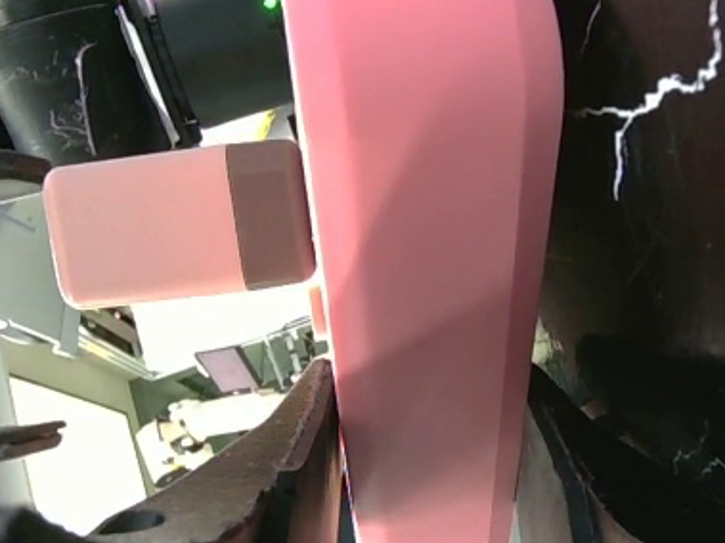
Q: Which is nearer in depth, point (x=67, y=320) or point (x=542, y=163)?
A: Point (x=542, y=163)
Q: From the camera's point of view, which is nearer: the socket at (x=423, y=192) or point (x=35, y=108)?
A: The socket at (x=423, y=192)
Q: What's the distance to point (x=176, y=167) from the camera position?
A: 13.6 cm
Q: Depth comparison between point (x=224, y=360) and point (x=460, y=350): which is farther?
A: Point (x=224, y=360)
